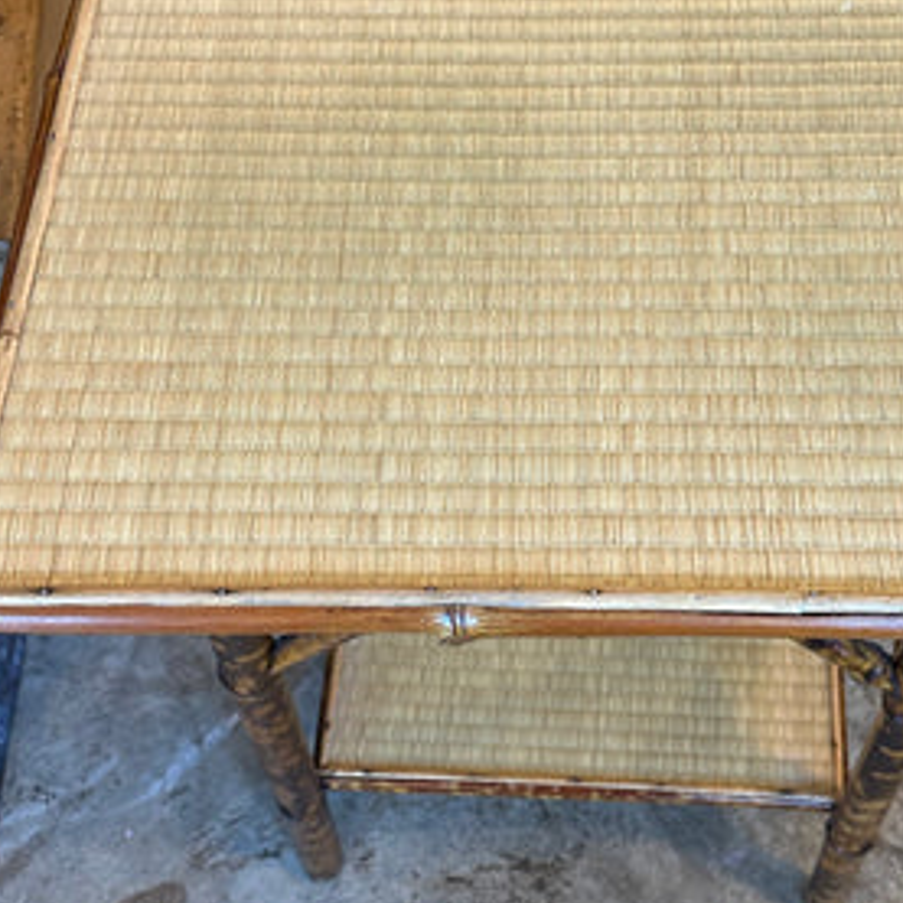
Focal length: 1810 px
Question: Which is farther from the spot the photo was taken from, the table lower shelf @ (585,718) or the bamboo table @ (591,360)?
1. the table lower shelf
2. the bamboo table
Answer: 1.

Question: Before I go further, how long is the table lower shelf @ (585,718)?
1. 54 cm
2. 34 cm
Answer: 2.

